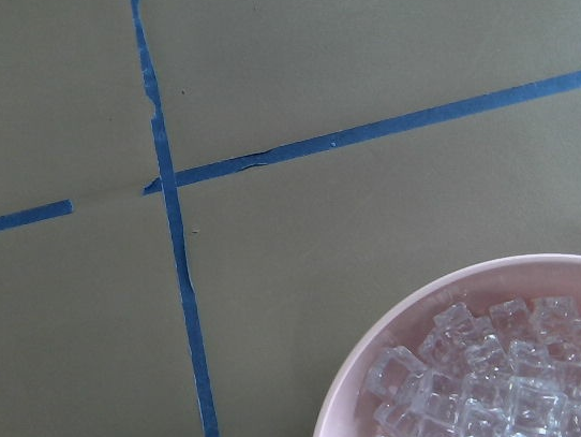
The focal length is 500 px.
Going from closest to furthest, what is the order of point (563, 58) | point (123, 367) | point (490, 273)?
point (490, 273)
point (563, 58)
point (123, 367)

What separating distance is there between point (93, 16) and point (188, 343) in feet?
0.793

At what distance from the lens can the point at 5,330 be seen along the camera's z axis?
1.153ft

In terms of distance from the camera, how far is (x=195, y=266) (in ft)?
1.090

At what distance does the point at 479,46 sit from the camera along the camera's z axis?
12.36 inches

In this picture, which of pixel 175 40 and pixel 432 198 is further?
pixel 175 40

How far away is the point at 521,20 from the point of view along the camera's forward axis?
311 millimetres

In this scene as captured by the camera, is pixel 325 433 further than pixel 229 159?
No

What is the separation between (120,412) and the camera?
1.086ft

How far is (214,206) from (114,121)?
0.096 m

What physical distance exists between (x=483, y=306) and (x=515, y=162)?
98 mm

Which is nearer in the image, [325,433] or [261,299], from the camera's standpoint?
[325,433]

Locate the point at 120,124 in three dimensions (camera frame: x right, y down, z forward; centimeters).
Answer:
(-11.9, -6.6, 35.2)

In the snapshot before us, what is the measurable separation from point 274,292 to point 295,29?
0.577 ft

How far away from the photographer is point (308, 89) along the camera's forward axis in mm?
331

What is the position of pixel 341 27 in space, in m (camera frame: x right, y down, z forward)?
(0.034, -0.126, 0.331)

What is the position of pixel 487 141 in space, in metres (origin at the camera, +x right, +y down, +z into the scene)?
(0.123, -0.048, 0.307)

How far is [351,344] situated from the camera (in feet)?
1.013

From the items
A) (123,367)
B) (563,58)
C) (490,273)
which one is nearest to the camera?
(490,273)

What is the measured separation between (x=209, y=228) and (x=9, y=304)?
155mm

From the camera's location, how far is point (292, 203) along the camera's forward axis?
325 millimetres

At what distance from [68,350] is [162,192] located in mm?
126

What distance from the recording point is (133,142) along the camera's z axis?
34.9 centimetres
